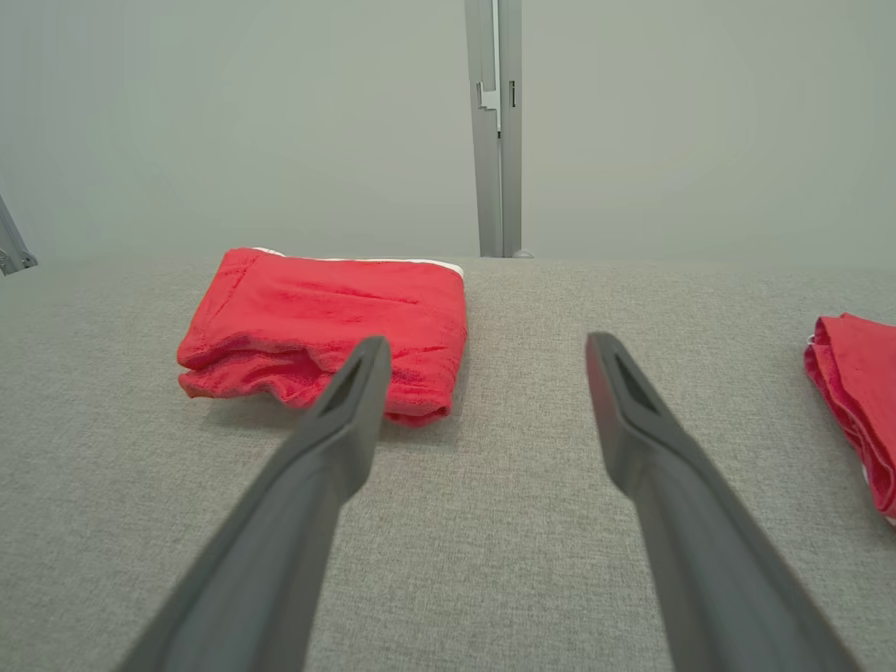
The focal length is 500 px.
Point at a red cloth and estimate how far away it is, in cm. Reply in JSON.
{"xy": [290, 308], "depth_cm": 29.1}
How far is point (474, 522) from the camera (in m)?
0.231
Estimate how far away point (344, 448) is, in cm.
8.1
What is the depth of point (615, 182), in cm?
73.6
